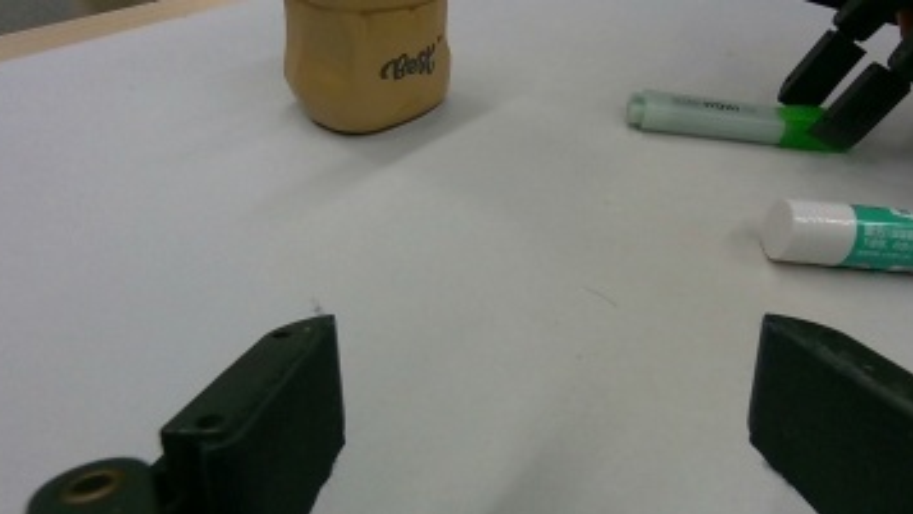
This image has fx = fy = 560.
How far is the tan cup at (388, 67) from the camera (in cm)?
27.5
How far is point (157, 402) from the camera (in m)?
0.17
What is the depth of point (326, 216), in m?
0.23
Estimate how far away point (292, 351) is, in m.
0.08
